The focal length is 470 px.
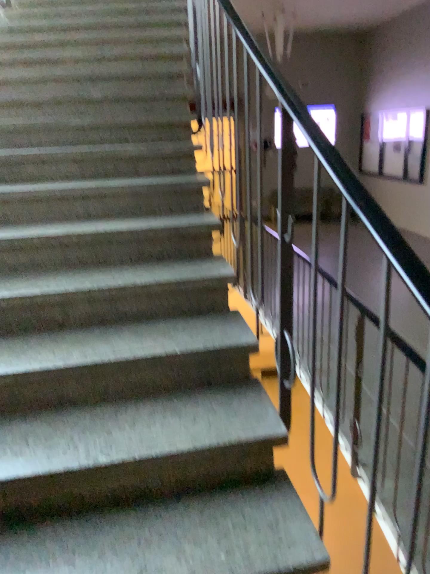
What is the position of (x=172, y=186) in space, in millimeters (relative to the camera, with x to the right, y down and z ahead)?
(-222, -503, 2527)

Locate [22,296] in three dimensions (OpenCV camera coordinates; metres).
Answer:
(-0.70, 0.06, 1.73)

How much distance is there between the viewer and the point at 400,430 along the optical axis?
6.62ft

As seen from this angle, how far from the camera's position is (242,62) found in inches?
64.1

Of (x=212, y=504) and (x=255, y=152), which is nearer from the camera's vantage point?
(x=212, y=504)

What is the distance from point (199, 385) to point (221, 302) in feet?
1.24

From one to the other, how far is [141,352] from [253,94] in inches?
36.3

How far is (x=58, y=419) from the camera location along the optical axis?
1501 millimetres

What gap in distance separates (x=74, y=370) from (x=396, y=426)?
140 cm

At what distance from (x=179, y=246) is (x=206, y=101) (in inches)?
25.6

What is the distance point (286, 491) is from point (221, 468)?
202 millimetres

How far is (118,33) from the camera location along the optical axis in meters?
3.97

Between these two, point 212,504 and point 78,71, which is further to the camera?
point 78,71

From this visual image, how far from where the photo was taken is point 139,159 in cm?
265

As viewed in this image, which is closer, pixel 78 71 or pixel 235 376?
pixel 235 376

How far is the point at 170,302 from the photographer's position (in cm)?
185

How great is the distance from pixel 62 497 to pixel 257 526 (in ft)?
1.74

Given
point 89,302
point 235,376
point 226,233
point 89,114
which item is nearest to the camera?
point 235,376

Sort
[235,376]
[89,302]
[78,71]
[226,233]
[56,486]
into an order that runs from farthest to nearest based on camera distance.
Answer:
[78,71], [226,233], [89,302], [235,376], [56,486]

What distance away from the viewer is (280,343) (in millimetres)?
1384

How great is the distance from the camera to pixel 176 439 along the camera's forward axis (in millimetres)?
1394

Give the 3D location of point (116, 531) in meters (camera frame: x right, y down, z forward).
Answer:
(-0.26, 0.67, 1.26)

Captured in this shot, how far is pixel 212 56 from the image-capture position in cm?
197
